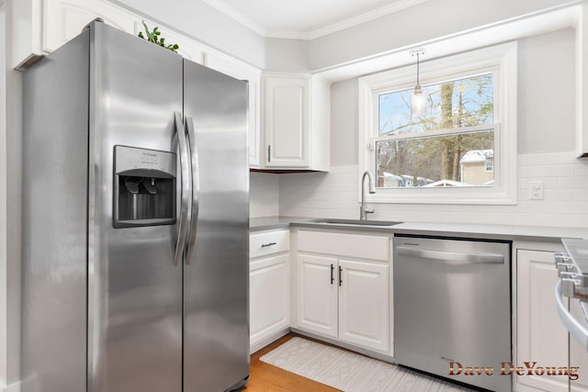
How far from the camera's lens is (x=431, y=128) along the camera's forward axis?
2.73 meters

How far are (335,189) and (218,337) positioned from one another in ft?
5.84

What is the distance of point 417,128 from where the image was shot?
2.79m

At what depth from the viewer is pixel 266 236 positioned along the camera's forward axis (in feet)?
7.78

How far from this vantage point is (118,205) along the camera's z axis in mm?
1355

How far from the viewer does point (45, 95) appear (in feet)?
5.17

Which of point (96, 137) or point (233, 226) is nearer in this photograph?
point (96, 137)

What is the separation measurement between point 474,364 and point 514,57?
2047 mm

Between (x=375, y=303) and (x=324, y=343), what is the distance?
575 mm

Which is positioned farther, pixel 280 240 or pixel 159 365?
pixel 280 240

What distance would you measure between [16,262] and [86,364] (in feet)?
2.94

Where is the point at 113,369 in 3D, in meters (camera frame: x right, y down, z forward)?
(-0.72, 0.69, 1.32)

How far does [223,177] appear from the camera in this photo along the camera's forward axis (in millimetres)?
1779

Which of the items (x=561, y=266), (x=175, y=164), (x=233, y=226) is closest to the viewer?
(x=561, y=266)

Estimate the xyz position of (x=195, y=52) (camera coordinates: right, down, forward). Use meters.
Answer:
(-0.69, -1.00, 2.32)

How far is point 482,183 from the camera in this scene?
2482 mm

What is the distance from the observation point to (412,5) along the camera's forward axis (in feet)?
7.90

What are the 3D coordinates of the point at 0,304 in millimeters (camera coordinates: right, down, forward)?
(-1575, 582, 1778)

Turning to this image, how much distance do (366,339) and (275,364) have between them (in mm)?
636

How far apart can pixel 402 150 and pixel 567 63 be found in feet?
3.91

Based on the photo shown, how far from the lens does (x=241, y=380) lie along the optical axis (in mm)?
1897

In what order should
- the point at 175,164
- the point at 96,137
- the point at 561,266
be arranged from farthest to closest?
the point at 175,164
the point at 96,137
the point at 561,266

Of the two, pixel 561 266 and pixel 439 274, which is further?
pixel 439 274
